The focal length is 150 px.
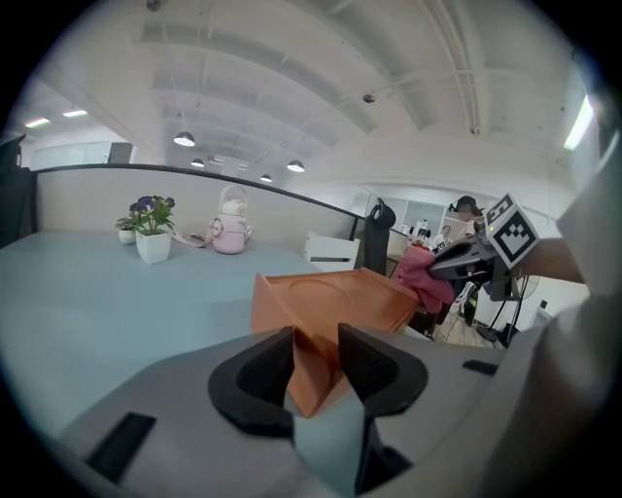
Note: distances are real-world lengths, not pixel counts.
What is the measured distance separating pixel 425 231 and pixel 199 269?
3.346m

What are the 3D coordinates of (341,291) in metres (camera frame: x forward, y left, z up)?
(0.191, -0.036, -0.054)

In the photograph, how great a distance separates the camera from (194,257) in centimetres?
33.0

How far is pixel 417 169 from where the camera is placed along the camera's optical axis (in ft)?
8.212

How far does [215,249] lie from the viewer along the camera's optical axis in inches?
16.62

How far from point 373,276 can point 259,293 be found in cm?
22.8

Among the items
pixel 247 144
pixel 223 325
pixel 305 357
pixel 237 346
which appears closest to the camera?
pixel 237 346

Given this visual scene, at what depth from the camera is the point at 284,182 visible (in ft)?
18.701

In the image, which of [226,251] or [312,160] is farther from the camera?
[312,160]

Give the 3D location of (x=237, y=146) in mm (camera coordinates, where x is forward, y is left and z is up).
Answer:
(4276, 2788, 3779)

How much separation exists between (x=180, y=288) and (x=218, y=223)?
0.226m

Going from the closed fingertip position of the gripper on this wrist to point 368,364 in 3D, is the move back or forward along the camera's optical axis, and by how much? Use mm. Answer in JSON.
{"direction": "back", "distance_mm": 46}

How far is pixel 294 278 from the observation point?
19.7 cm

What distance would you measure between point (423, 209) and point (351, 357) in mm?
5179

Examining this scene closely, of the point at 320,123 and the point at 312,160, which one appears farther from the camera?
the point at 312,160

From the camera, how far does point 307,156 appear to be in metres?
4.745

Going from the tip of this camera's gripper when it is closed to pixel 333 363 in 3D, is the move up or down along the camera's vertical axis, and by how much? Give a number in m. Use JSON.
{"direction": "down", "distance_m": 0.025}

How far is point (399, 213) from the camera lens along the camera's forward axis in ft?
14.151

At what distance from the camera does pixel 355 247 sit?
0.858 metres

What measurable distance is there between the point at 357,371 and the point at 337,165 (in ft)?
15.781

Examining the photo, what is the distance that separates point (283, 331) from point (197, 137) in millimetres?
6392

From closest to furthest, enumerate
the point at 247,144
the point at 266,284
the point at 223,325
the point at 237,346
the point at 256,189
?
the point at 237,346 < the point at 266,284 < the point at 223,325 < the point at 256,189 < the point at 247,144

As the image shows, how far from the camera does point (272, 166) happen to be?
5388 mm

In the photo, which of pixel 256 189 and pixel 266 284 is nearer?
pixel 266 284

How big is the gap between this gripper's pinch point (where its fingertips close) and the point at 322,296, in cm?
6.1

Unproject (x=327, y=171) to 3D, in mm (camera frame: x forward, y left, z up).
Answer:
(4334, -385, 2530)

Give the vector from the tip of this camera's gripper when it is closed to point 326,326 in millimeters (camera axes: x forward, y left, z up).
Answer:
(8, -2, -12)
